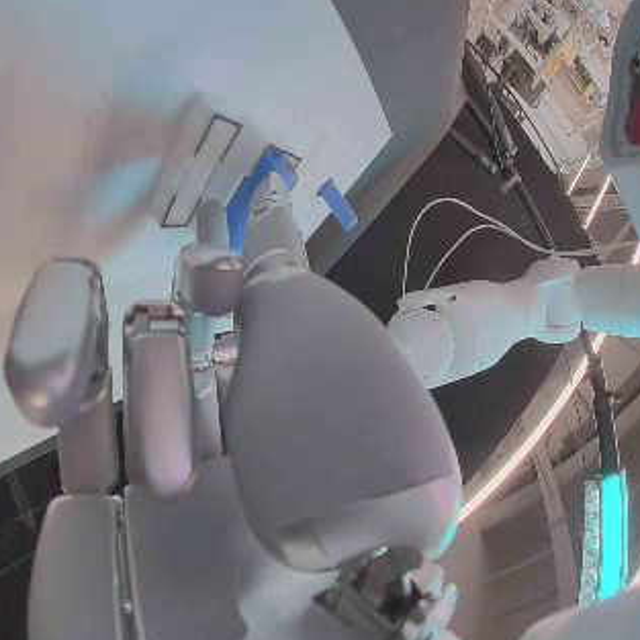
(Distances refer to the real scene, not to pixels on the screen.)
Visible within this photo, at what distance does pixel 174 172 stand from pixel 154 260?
0.06m

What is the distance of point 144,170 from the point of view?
0.315 feet

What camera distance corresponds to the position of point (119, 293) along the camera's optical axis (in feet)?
0.47

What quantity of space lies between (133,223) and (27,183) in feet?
0.20

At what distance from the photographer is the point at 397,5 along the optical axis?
0.447 ft

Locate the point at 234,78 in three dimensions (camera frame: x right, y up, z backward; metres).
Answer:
(-0.035, 0.085, -0.098)

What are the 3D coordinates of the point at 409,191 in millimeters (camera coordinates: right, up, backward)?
(254, 274, -708)

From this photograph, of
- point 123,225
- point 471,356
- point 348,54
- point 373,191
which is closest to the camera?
point 123,225

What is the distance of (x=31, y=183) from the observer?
55 millimetres

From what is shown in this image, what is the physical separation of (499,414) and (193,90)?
50.33 inches

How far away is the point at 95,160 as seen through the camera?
0.07 m

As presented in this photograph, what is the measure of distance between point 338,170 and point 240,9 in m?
0.20

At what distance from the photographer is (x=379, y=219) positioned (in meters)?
0.76

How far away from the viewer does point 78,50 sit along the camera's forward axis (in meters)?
0.04

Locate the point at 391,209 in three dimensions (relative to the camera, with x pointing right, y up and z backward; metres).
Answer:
(0.206, 0.241, -0.738)

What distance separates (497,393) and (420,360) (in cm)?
87.9

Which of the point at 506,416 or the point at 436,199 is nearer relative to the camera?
the point at 436,199

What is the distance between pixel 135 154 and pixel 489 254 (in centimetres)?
88.3

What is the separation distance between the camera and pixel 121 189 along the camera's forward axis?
0.304ft

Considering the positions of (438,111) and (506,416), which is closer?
(438,111)

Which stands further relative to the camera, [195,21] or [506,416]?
[506,416]

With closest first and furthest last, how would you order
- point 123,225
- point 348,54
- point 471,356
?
point 123,225 < point 348,54 < point 471,356

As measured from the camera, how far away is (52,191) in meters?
0.07
